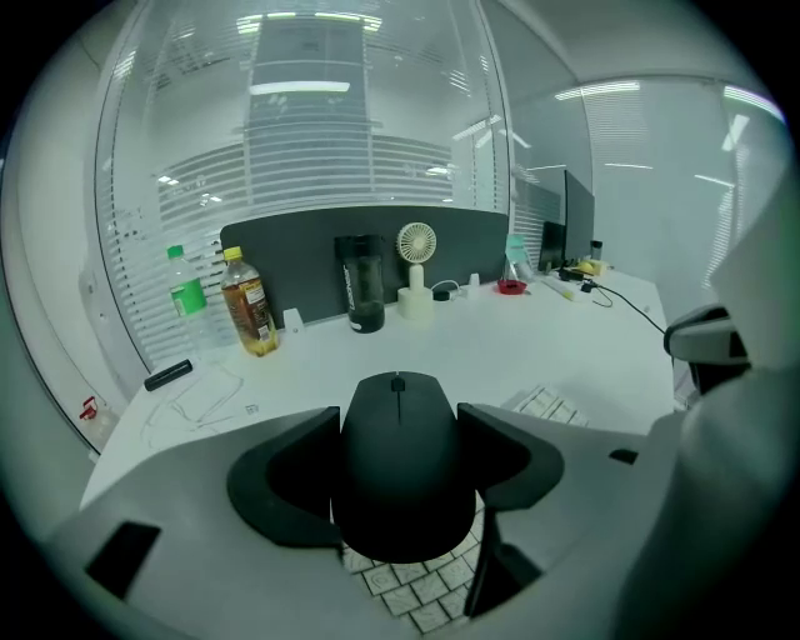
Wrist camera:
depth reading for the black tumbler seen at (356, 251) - 12 inches
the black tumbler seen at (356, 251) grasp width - 3 inches
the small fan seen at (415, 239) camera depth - 15 inches
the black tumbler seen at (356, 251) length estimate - 7 inches
